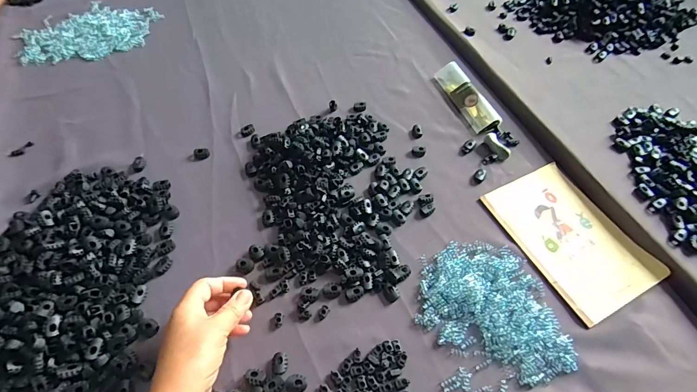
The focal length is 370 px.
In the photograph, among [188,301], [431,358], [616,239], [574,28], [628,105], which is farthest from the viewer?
[574,28]

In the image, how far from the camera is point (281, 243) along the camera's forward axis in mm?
484

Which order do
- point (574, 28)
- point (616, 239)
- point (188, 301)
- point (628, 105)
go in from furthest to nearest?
point (574, 28) → point (628, 105) → point (616, 239) → point (188, 301)

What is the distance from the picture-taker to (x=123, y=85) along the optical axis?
26.09 inches

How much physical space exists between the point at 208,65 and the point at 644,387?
0.805 m

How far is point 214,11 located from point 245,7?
0.213 feet

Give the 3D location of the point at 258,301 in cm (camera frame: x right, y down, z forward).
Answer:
(-10.8, 12.7, 44.7)

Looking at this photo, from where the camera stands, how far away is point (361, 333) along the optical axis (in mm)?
430

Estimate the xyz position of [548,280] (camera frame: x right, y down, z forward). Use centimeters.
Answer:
(26.0, 11.0, 47.2)

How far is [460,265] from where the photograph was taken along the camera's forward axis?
1.536 feet

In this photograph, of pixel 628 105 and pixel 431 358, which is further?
pixel 628 105

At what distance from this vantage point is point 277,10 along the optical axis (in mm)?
806

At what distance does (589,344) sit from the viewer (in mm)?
423

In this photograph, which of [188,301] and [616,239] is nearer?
[188,301]

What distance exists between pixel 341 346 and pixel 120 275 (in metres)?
0.281

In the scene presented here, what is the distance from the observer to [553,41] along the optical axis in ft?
2.398

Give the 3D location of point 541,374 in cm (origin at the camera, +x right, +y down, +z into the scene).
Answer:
(21.6, 19.9, 40.6)

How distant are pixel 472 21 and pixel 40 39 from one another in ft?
2.841

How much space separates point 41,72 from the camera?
2.222 ft

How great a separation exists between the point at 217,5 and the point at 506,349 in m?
0.854

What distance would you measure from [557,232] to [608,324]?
0.424 ft

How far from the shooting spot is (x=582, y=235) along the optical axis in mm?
508

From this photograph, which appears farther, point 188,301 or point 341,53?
point 341,53
